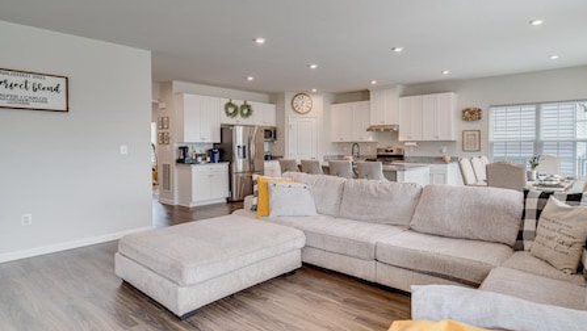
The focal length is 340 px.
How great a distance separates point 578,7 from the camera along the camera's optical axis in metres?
2.87

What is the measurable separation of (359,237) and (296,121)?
577 centimetres

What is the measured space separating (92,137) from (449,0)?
169 inches

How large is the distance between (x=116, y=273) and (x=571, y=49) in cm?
601

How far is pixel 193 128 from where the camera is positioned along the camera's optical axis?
22.8 ft

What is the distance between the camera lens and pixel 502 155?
6183 mm

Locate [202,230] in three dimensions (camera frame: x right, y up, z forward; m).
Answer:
(-0.78, -0.56, 3.13)

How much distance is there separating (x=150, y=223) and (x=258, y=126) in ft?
11.4

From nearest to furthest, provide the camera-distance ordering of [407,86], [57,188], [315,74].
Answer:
[57,188] < [315,74] < [407,86]

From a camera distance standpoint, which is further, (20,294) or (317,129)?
(317,129)

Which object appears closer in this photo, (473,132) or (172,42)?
(172,42)

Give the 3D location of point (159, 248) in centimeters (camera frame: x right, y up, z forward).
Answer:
(-99, -62, 272)

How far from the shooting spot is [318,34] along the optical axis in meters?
3.90

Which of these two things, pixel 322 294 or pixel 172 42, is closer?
pixel 322 294

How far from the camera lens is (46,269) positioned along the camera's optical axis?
3581mm

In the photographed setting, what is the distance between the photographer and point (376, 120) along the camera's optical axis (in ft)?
25.2

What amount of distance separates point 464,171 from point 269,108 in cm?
494

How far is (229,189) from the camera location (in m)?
7.45

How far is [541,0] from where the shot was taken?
275 cm

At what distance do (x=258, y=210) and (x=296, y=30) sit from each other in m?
2.05

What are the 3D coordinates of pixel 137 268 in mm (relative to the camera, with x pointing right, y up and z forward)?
(-1199, -795, 2845)

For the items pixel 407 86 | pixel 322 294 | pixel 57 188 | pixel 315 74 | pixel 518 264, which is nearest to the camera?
pixel 518 264

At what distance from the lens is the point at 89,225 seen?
4.44 meters
